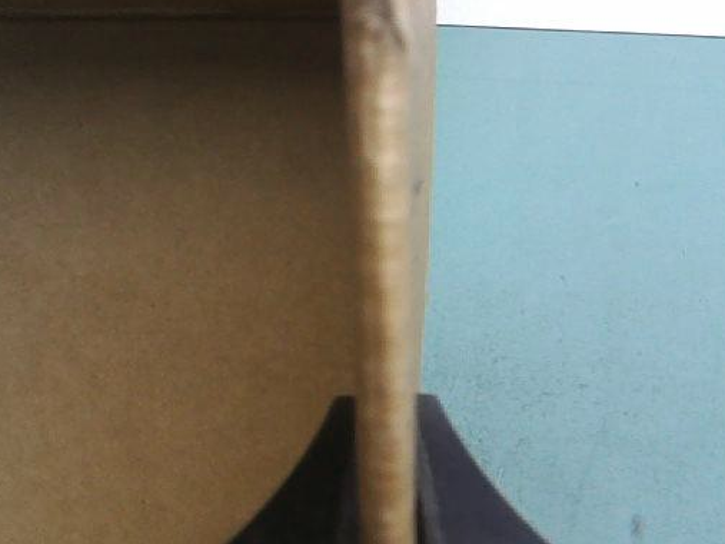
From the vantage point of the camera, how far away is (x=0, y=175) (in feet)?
0.62

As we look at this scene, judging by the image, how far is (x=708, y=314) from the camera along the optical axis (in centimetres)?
41.9

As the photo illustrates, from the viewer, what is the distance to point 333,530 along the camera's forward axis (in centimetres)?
7.9

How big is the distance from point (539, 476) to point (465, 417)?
0.05 meters

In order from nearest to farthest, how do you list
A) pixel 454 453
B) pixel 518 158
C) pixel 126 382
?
pixel 454 453 < pixel 126 382 < pixel 518 158

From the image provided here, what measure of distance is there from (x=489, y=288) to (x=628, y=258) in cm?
8.9

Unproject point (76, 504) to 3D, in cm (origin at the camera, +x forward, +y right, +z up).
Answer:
(18.4, -7.3, -5.9)

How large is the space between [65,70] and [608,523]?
33.0 centimetres

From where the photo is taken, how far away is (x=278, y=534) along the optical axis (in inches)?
3.07

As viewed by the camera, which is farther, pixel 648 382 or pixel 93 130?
pixel 648 382

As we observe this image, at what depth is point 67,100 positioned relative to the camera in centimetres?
18.8

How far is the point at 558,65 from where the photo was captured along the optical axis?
0.52m

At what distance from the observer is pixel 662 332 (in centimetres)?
41.6

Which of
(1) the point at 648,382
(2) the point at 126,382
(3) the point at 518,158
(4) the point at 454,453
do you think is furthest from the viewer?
(3) the point at 518,158

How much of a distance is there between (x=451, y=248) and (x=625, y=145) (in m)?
0.14

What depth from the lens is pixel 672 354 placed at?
409 mm

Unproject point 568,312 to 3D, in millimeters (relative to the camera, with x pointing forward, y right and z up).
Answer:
(428, 125, -25)

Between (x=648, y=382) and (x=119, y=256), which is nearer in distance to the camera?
(x=119, y=256)

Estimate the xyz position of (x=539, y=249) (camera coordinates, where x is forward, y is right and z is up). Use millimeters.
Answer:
(451, 114, 14)

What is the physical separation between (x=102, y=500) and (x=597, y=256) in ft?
1.13

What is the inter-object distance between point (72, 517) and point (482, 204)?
34.3cm

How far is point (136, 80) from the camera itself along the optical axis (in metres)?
0.19

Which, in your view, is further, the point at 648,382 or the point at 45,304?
the point at 648,382
